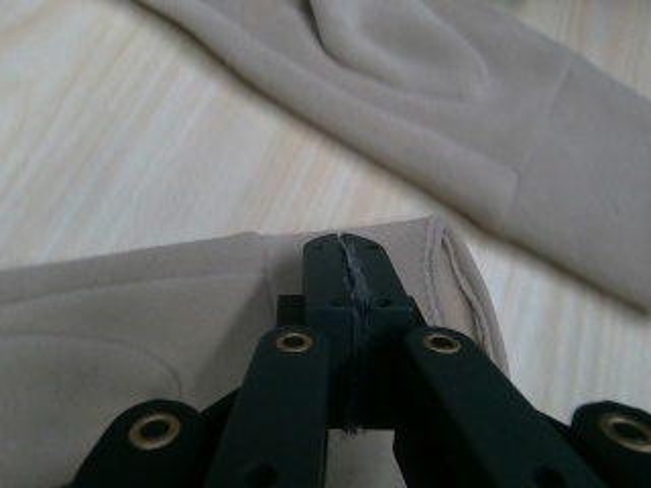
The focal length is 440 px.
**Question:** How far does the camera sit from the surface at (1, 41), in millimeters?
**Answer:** Roughly 126 millimeters.

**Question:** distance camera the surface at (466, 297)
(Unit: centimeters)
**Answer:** That's 10.5 centimeters.

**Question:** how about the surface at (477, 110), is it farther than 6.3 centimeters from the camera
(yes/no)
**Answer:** yes

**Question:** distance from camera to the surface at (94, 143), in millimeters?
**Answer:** It's roughly 120 millimeters from the lens.

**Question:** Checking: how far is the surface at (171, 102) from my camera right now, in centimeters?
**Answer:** 13.0 centimeters.

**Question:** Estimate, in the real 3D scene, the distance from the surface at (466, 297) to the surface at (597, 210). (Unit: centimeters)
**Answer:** Approximately 7.4 centimeters.

